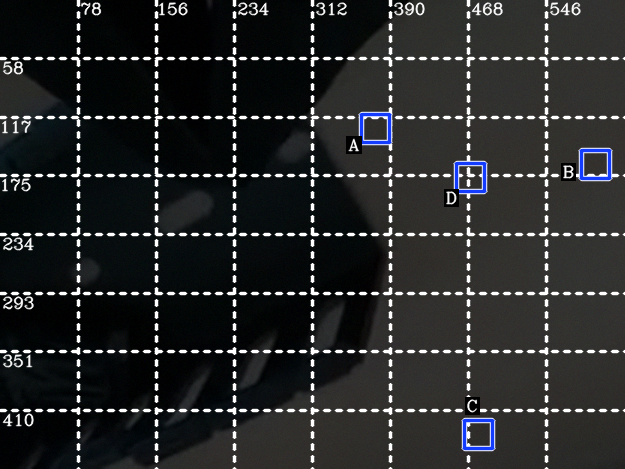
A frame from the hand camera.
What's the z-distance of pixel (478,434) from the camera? 156mm
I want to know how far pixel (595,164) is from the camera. 138mm
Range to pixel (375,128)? 142mm
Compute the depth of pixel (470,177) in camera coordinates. 142mm
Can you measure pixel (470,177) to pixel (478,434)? 50mm
